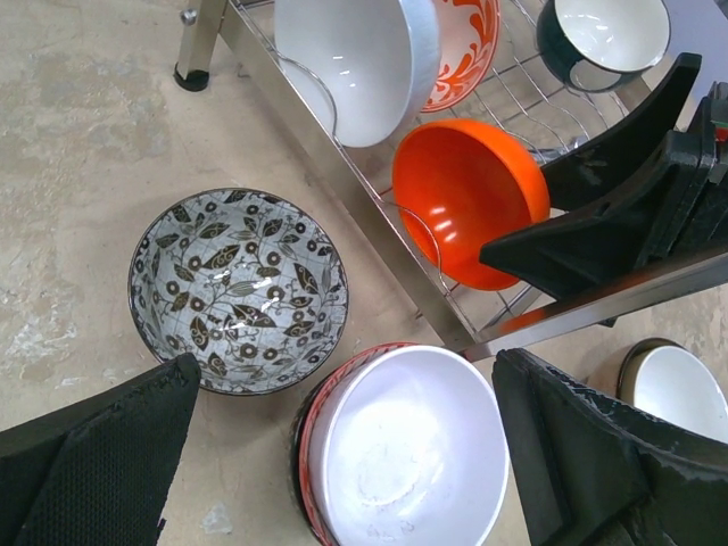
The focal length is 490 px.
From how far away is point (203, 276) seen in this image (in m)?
0.302

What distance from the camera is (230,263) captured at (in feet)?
1.019

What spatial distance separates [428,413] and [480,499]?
5.4 cm

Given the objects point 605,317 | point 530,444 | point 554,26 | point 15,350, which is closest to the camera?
point 530,444

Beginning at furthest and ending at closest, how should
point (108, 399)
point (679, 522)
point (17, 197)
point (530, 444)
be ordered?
point (17, 197), point (530, 444), point (108, 399), point (679, 522)

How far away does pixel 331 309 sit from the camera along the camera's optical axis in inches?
11.48

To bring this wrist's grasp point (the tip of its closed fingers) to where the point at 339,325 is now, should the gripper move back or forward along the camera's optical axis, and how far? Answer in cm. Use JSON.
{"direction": "forward", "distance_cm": 13.3}

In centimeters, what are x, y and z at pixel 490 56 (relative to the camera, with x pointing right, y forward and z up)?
(8.8, 33.5, 15.0)

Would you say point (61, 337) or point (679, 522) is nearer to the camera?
point (679, 522)

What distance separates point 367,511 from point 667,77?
276 mm

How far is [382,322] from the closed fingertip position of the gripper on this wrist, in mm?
211

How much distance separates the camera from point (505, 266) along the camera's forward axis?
0.269 m

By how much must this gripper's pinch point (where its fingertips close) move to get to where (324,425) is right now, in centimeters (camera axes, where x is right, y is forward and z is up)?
(-1.5, 7.0, -4.2)

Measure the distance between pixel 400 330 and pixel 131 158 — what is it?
0.217m

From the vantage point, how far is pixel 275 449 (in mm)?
300

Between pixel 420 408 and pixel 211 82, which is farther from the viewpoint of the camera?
pixel 211 82

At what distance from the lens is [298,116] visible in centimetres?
31.0

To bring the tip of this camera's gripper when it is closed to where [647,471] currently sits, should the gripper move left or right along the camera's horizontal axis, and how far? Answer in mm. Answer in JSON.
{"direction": "right", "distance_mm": 46}

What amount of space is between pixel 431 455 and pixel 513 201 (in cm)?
15.7

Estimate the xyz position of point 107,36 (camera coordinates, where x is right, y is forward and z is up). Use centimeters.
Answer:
(-17.5, 33.9, 16.1)

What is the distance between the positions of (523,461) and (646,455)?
6.5 centimetres

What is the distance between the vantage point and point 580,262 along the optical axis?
0.241 m

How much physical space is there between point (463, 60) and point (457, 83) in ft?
0.054

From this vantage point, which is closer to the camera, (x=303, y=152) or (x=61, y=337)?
(x=61, y=337)

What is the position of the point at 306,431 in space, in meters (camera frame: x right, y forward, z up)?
(-0.027, 0.231, -0.075)

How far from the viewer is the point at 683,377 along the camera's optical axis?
0.391 metres

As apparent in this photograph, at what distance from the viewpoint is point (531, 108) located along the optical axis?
0.515m
